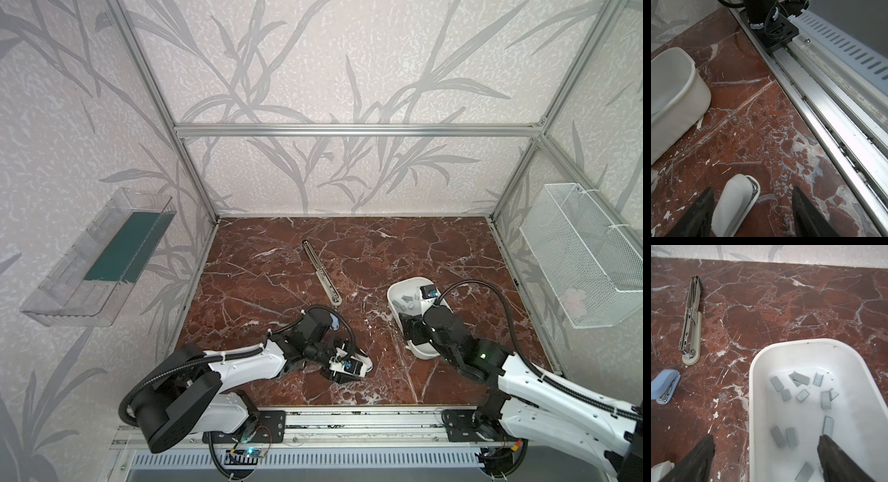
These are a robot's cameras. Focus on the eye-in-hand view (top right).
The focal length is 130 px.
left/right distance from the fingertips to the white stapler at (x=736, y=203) 1.4 cm left
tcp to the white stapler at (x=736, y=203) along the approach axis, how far 1.5 cm
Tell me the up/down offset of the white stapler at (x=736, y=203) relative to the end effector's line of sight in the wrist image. 3.2 cm down
